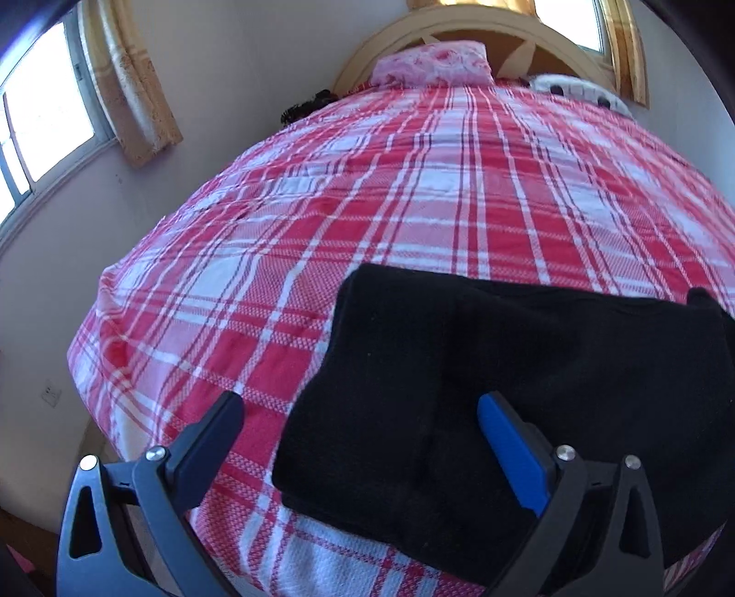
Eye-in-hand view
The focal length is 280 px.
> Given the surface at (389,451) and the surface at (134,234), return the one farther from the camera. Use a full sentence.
Of the surface at (389,451) and the surface at (134,234), the one sitting further away is the surface at (134,234).
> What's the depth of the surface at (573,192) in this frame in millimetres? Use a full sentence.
From the look of it, the surface at (573,192) is 213 mm from the camera.
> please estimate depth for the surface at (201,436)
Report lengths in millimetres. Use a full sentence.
Relative to the camera, the surface at (201,436) sits at a depth of 73 mm.
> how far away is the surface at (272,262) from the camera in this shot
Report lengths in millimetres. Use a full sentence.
Seen from the camera, the surface at (272,262) lies at a depth of 209 mm.
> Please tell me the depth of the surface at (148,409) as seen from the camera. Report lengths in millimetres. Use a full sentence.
Measured from the camera, the surface at (148,409) is 149 mm away.
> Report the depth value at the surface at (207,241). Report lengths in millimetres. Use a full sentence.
The z-distance from the camera to the surface at (207,241) is 265 mm.
